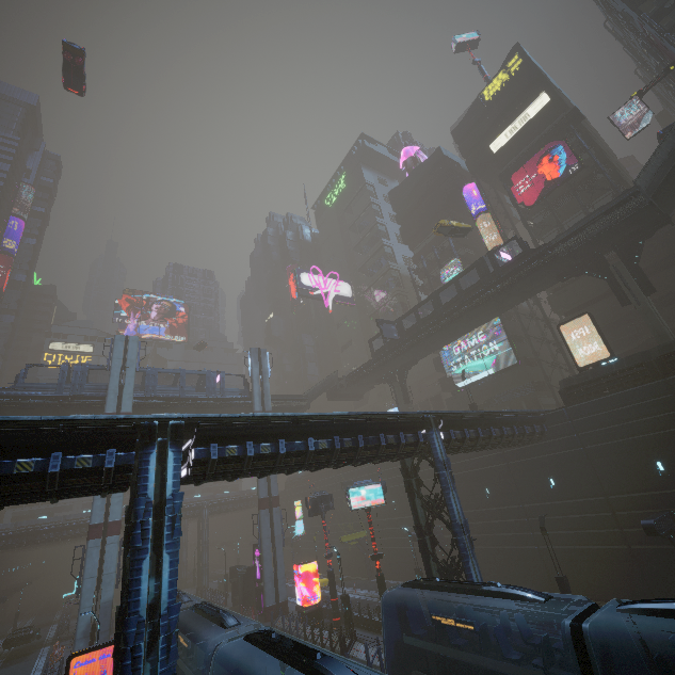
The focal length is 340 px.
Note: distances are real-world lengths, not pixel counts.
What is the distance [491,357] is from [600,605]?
24.7 meters

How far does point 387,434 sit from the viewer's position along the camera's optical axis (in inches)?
697

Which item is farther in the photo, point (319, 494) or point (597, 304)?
point (597, 304)

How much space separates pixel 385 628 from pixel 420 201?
181ft

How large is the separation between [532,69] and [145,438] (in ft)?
183

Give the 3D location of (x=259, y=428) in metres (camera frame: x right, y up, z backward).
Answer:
(-3.06, -3.58, -13.49)

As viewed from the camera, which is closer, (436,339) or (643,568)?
(643,568)

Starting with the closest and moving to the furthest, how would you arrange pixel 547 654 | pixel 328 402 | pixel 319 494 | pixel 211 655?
pixel 547 654 < pixel 211 655 < pixel 319 494 < pixel 328 402

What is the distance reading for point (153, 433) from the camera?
38.2 feet

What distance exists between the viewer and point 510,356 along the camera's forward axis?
3965 centimetres

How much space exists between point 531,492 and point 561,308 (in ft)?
64.5

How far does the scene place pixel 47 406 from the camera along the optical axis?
99.1ft

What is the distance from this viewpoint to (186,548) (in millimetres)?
63604

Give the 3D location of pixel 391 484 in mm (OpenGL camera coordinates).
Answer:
(6200, -16718, -38774)

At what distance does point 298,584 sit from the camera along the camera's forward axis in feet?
123

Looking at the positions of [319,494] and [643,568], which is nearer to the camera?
[643,568]

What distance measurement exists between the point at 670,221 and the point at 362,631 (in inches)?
1448

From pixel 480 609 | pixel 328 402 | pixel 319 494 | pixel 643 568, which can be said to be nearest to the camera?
pixel 480 609

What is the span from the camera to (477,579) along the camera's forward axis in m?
16.2

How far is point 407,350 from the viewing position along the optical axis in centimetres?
4055

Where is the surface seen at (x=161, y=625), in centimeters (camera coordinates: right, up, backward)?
(-493, -809, -962)

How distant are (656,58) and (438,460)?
153 feet

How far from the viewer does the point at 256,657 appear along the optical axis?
12171mm
